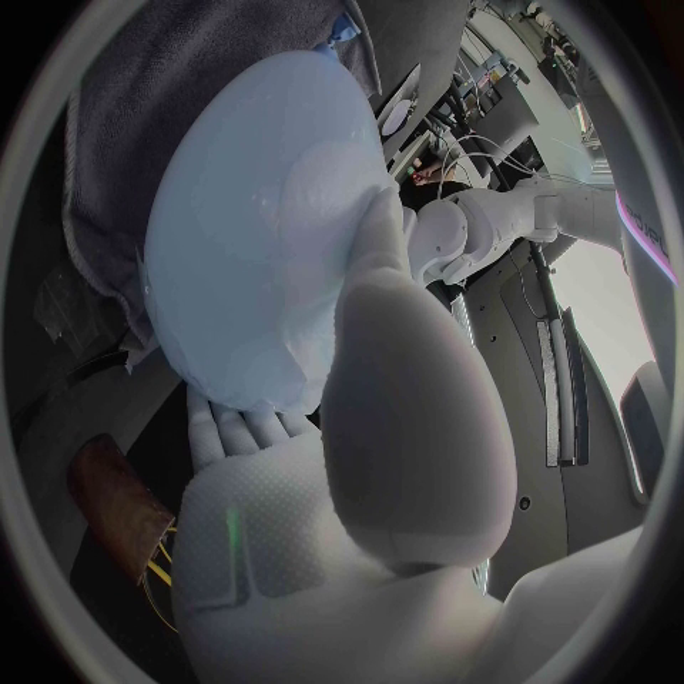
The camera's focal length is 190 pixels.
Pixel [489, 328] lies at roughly 1.79 m from the camera.
